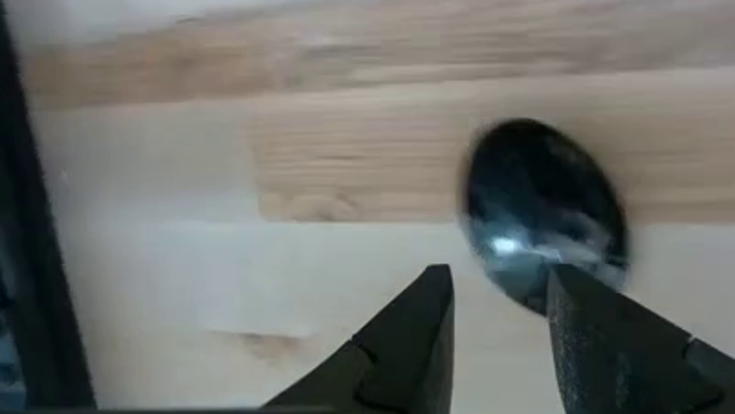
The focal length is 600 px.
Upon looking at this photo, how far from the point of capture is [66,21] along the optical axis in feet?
0.759

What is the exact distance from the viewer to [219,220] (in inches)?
8.86

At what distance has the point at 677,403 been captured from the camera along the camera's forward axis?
57 millimetres

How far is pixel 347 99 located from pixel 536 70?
0.061 metres

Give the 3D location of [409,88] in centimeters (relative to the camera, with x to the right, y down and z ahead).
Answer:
(1.3, -3.6, 18.1)

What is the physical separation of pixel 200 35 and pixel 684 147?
0.159 m

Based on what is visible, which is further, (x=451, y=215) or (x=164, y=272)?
(x=164, y=272)

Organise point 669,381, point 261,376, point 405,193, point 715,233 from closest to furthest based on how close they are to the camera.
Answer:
point 669,381, point 715,233, point 405,193, point 261,376

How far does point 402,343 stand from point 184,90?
0.169 meters

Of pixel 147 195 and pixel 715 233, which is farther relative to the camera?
pixel 147 195

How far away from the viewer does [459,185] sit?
18.2cm

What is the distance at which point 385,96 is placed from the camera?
185mm

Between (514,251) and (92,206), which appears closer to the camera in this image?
(514,251)

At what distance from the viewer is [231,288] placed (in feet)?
0.756

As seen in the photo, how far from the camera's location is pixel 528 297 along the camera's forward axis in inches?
6.79

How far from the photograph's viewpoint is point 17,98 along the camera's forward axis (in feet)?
0.806

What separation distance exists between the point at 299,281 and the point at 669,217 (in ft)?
0.412

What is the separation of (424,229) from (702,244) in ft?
0.273

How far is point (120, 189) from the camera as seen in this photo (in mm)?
241

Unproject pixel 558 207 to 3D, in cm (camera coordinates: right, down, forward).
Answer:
(5.3, 0.0, 15.9)

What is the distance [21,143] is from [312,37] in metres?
0.132

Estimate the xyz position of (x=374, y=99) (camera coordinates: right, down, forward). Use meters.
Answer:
(0.003, -0.034, 0.187)

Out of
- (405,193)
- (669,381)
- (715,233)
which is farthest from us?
(405,193)
